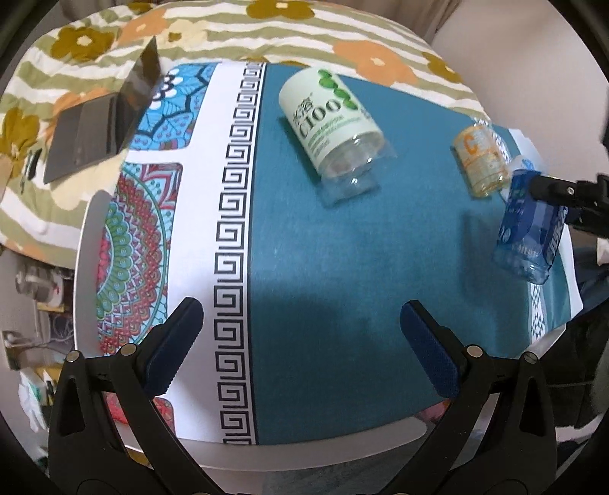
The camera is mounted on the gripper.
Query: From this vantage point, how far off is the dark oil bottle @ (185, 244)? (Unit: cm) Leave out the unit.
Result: Not in view.
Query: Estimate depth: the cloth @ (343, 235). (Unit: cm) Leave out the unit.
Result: 19.0
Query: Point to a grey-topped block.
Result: Not found.
